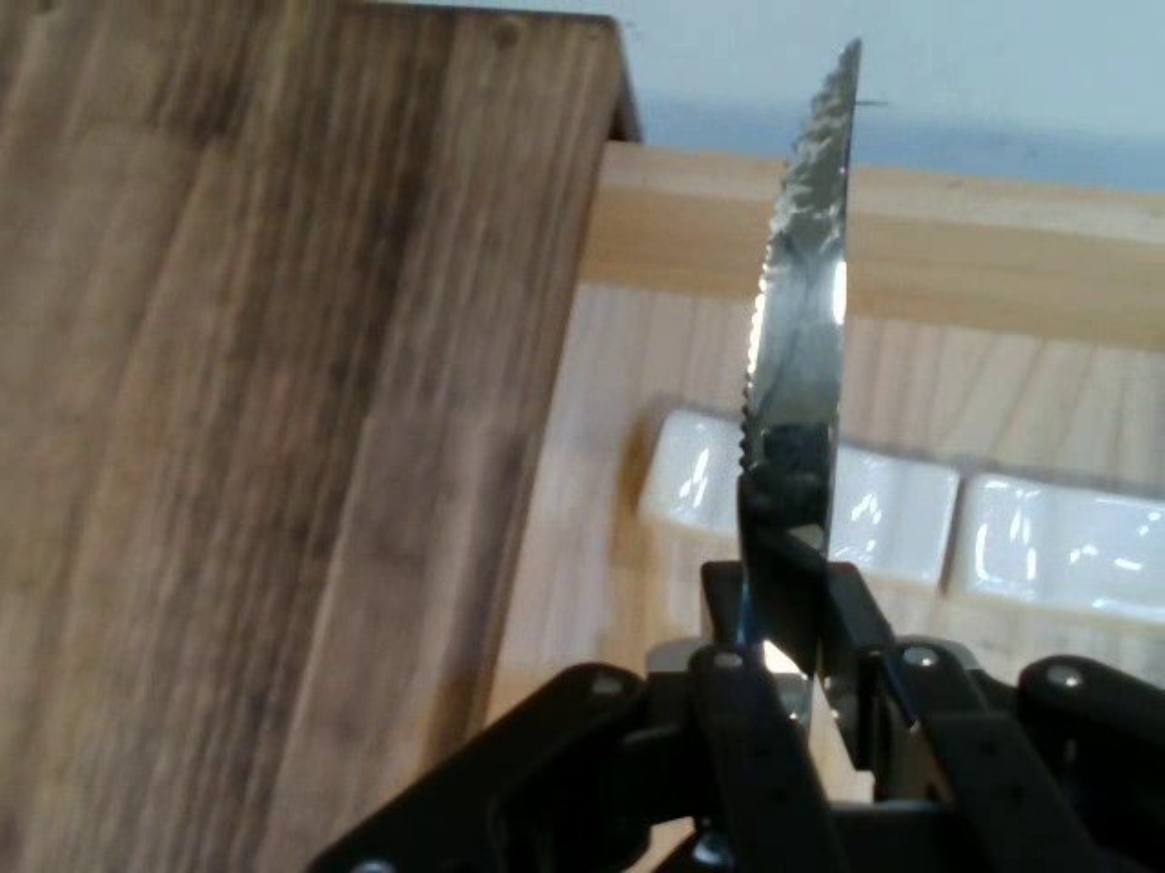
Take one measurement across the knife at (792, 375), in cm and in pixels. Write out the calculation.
True size ≈ 1.3 cm
Opposite edges: (746, 372), (840, 380)
Size in the image = √((840 - 746)² + (380 - 372)²) = 94 px
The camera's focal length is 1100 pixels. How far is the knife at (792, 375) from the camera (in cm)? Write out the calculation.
Distance from the camera = focal length × true size / size in the image = 1100 × 1.3 / 94 = 15.2 cm
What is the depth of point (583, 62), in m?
0.334
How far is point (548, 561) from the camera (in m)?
0.411
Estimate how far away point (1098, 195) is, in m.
0.317
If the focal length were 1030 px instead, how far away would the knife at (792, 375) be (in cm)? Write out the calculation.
Distance from the camera = focal length × true size / size in the image = 1030 × 1.3 / 94 = 14.2 cm
